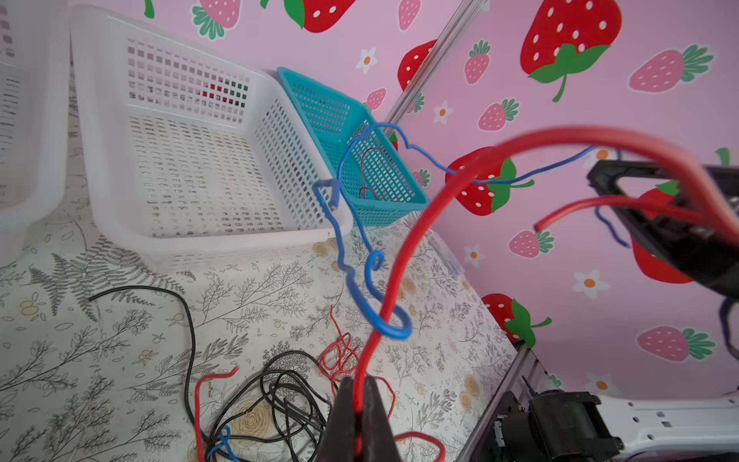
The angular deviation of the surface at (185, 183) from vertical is 89°.
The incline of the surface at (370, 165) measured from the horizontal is 76°.
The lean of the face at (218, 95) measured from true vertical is 14°.
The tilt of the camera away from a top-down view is 56°.
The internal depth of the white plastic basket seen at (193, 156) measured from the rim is 10.4 cm.
